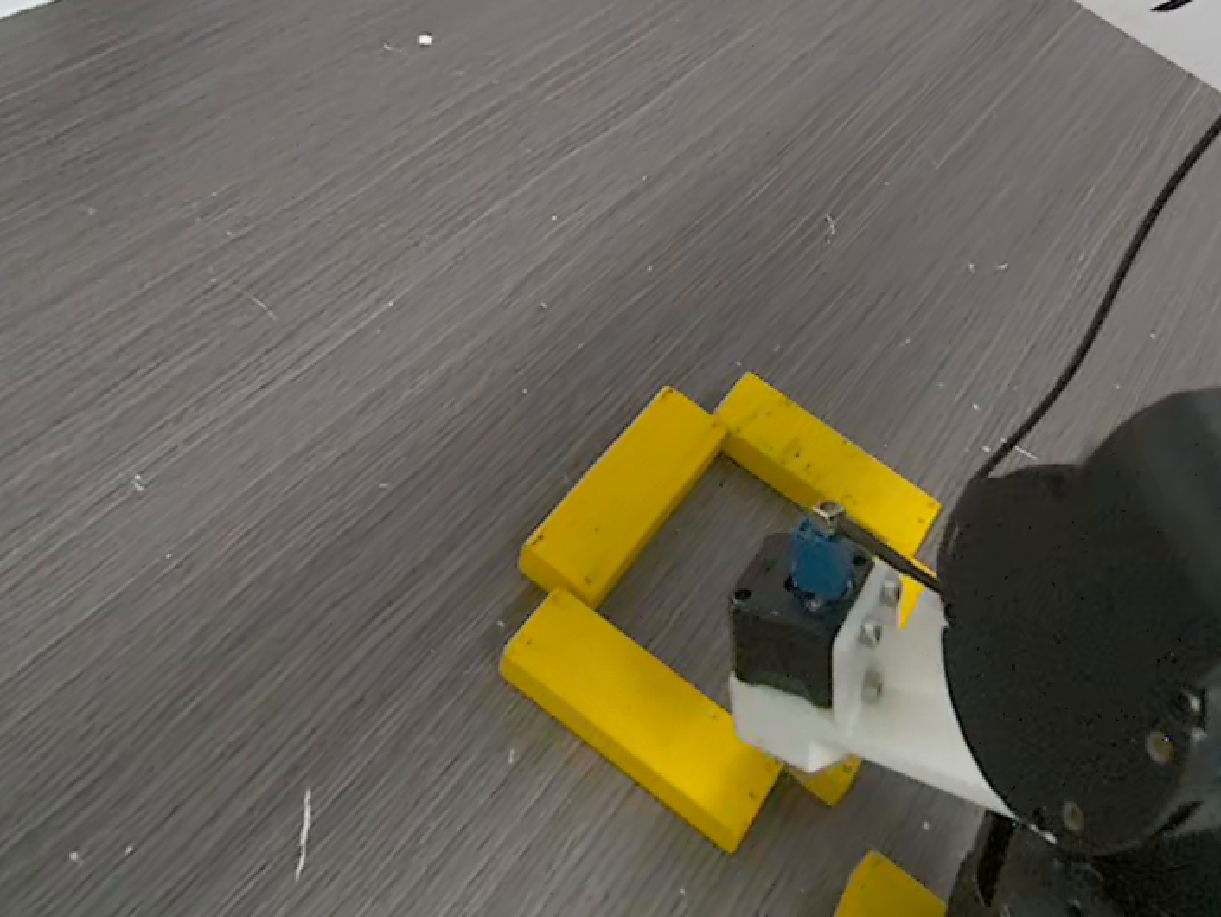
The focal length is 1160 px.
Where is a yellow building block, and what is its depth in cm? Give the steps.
Position in the image: (581, 670)
Edge pixels: (526, 624), (758, 807)
Apparent span = sqrt((758 - 526)^2 + (807 - 624)^2) = 295 px
Real span: about 8.8 cm
Distance from the camera = focal length * real span / apparent span = 1160 * 8.8 / 295 = 34.6 cm
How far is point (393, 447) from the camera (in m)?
0.41
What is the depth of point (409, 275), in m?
0.46
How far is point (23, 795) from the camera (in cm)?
30.9
